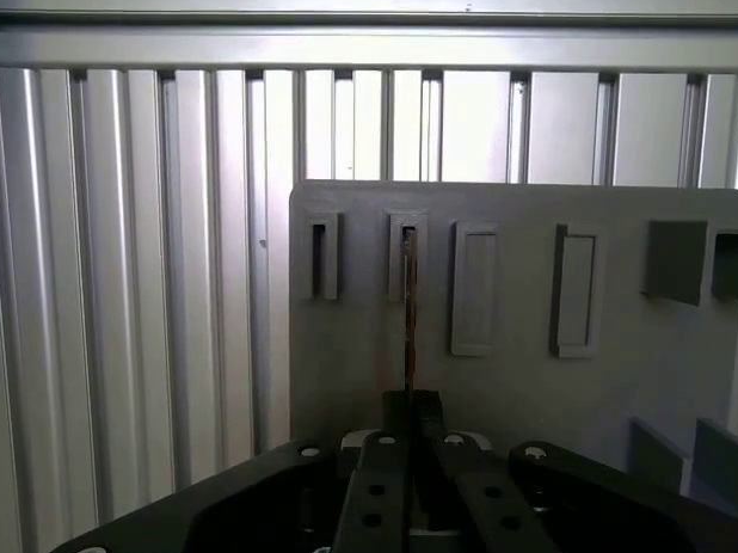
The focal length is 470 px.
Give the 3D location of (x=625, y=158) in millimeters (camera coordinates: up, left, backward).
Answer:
(54, -116, -212)

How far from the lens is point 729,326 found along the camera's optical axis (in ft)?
0.701

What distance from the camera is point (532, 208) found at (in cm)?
20.6

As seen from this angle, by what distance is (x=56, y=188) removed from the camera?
21.8 centimetres

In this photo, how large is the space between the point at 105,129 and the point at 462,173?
164 millimetres

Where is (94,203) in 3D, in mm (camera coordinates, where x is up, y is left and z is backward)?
(34, 128, -219)

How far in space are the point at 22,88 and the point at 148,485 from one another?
0.196 m

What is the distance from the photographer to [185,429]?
0.760ft

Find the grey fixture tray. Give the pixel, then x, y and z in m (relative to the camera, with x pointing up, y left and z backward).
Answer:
(527, 394), at (-0.055, -0.073, -0.217)

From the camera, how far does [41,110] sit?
21.5cm

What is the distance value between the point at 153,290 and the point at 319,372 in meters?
0.088

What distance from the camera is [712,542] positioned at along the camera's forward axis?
0.076m

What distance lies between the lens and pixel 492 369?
21.5 centimetres

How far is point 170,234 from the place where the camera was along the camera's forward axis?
0.222 meters

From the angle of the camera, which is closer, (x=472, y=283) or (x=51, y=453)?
(x=472, y=283)

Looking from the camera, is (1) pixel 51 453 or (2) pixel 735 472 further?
(1) pixel 51 453

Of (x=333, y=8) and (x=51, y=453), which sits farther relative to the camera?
(x=51, y=453)

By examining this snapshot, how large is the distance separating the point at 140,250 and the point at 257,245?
5.5 cm
